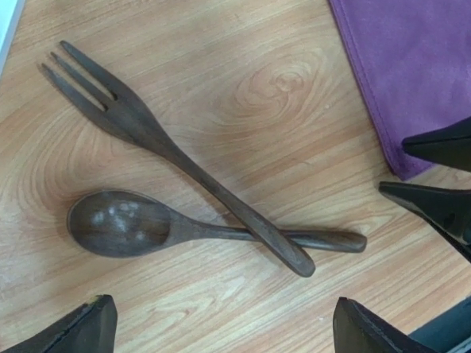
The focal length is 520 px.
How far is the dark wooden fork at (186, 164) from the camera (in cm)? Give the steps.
Real size ≈ 16.1 cm
Edges: (54, 61), (314, 264)
Size in the image = sqrt((314 - 54)^2 + (264 - 61)^2) = 330 px
Distance = focal length * real size / size in the image = 520 * 16.1 / 330 = 25.4 cm
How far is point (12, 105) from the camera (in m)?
0.236
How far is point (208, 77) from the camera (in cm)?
26.0
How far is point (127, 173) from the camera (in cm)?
25.5
